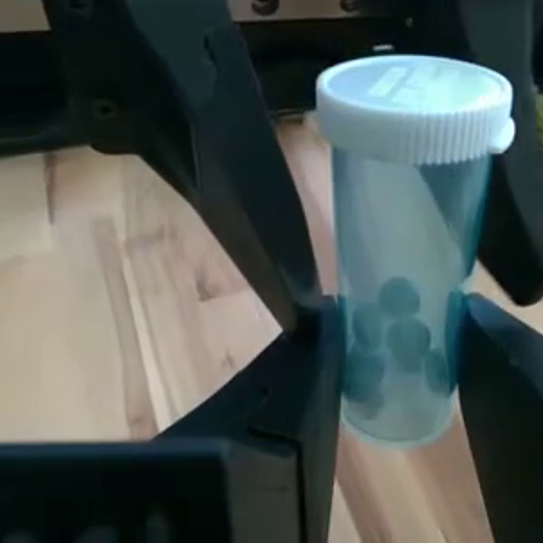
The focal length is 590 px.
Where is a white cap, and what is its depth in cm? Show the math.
Pixel: (412, 109)
Opposite edges: (318, 110), (509, 110)
Apparent size = 509 - 318 = 191 px
True size ≈ 2.6 cm
Distance from the camera = focal length · true size / apparent size = 590 · 2.6 / 191 = 8.0 cm
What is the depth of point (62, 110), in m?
0.125
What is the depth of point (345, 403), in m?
0.102
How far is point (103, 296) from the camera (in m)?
0.395
